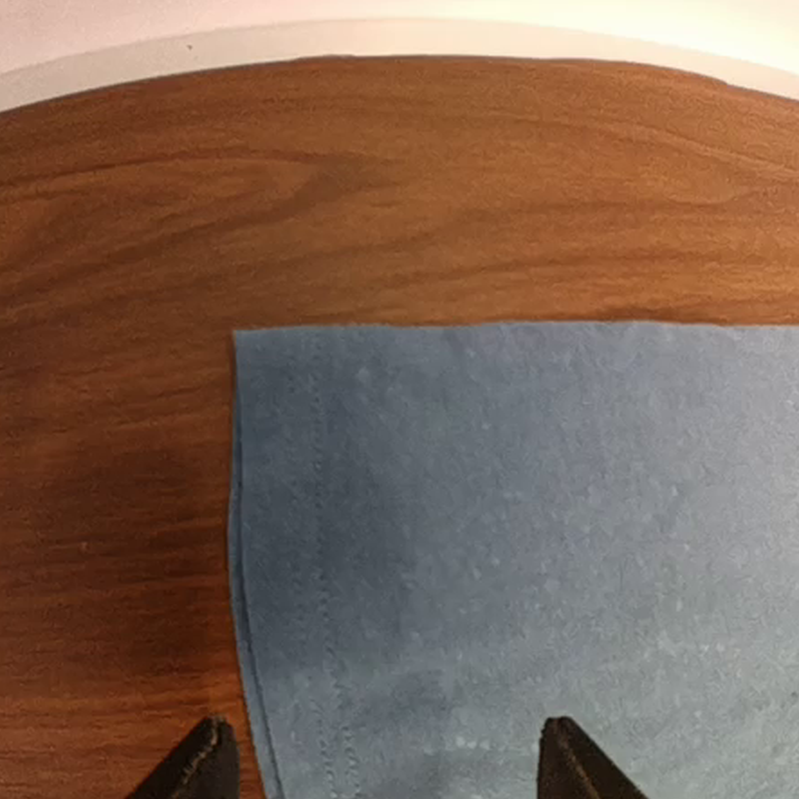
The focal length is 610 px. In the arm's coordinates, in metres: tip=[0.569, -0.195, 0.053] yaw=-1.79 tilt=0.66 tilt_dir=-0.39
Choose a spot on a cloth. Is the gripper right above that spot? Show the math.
Cloth: at (652, 532)
Spot straight below the gripper: (363, 700)
Gap right in the picture ~ 0.077 m
Gap up in the picture ~ 0.040 m
Picture right, in the arm's axes = (cos(yaw), sin(yaw)) = (cos(-1.79), sin(-1.79)) = (-0.217, -0.976)
Picture up, in the arm's axes = (-sin(yaw), cos(yaw)) = (0.976, -0.217)
Move = gap right * picture right + gap up * picture up = 0.077 * (-0.217, -0.976) + 0.040 * (0.976, -0.217) = (0.022, -0.084) m
Target = tip + move = (0.569, -0.195) + (0.022, -0.084) = (0.591, -0.279) m
Distance to move = sqrt(0.022**2 + (-0.084)**2) = 0.087 m
Lined up (within 0.02 m)? 0.087 >= 0.02, so no
